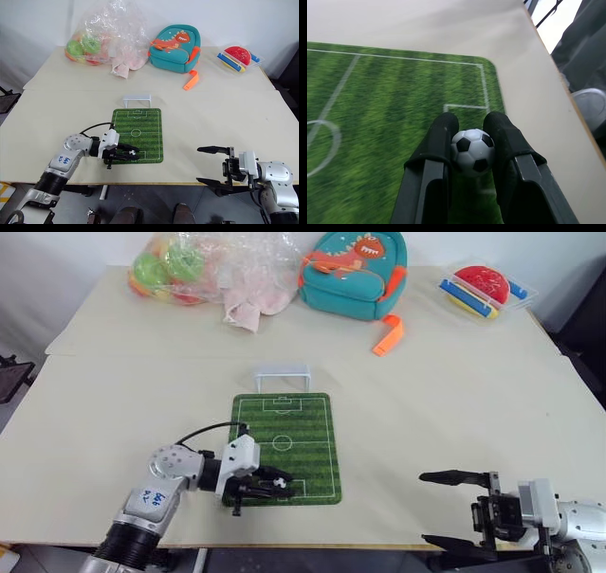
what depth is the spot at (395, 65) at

The camera sees the spot at (395, 65) at a depth of 15.6 cm.

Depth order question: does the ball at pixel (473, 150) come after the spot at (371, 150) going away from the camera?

No.

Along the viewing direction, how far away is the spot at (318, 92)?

The spot at (318, 92) lies at roughly 13.3 cm from the camera.

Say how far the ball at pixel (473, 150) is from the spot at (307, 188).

Going straight from the ball at pixel (473, 150) to the spot at (307, 188) covers 8.6 cm.

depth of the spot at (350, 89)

The spot at (350, 89) appears at a camera distance of 13.7 cm.

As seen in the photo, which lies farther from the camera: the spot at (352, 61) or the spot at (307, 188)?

When the spot at (352, 61) and the spot at (307, 188) are compared by camera distance, the farther is the spot at (352, 61).

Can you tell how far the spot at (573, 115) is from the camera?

The camera is separated from the spot at (573, 115) by 13.8 cm.

